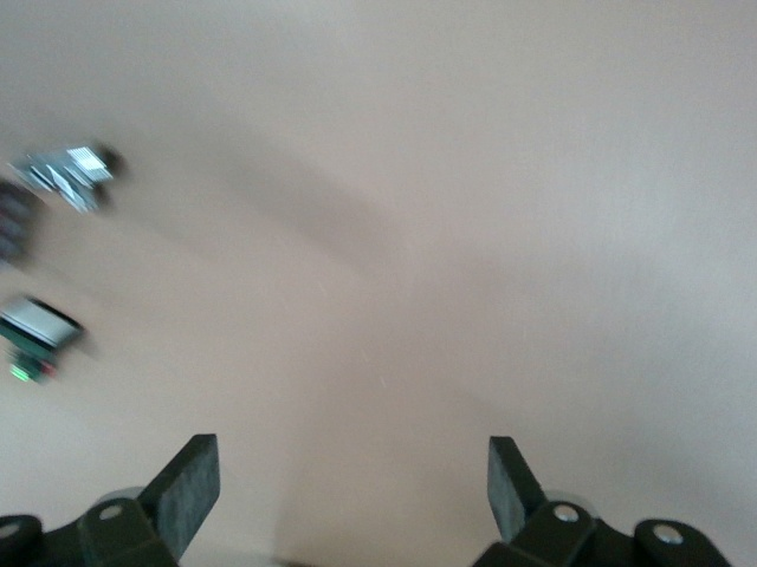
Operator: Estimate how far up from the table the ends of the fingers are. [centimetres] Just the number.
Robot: 17.2
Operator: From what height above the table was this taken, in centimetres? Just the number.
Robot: 30.4
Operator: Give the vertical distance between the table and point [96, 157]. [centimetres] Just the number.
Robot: 1.6
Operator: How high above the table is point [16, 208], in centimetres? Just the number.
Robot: 1.7
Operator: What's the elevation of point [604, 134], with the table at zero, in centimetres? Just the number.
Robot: 0.0
